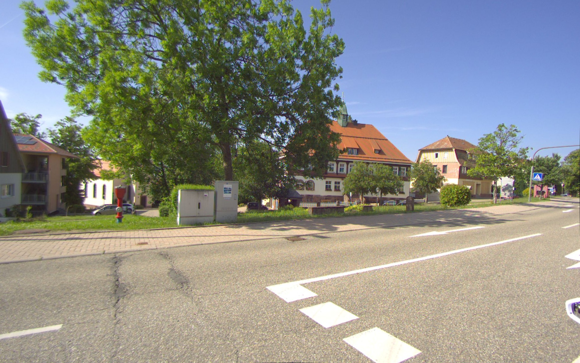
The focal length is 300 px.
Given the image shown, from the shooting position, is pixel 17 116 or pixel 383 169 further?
pixel 17 116

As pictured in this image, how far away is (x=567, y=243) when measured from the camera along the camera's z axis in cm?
765

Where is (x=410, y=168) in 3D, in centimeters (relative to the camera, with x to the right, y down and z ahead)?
(2301, -277, 5765)

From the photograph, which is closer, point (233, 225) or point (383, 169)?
point (233, 225)

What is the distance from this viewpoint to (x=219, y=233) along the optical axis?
7.65 metres

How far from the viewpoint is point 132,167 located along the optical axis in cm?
941

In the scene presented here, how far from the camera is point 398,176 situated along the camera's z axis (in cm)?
5194

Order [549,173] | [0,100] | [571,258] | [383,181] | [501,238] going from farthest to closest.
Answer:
[383,181]
[549,173]
[0,100]
[501,238]
[571,258]

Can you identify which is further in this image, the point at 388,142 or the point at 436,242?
the point at 388,142

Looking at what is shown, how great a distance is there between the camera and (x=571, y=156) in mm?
77720

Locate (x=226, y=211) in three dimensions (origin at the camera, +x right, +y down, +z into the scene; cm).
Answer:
(-228, 93, 1036)

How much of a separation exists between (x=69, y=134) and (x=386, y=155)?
70279 mm

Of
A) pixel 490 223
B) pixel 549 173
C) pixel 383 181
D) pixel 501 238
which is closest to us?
pixel 501 238

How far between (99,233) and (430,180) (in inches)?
2281

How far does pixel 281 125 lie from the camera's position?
1091 centimetres

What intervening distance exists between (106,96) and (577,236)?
14.9 metres

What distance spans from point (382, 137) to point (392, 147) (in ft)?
10.5

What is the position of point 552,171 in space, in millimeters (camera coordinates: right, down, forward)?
(34261, -1521, 39214)

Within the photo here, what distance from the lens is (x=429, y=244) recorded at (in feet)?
23.6

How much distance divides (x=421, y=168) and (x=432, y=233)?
5238 centimetres

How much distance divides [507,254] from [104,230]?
958 cm

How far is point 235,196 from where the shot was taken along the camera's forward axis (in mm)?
10475

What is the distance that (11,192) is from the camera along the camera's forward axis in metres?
31.2
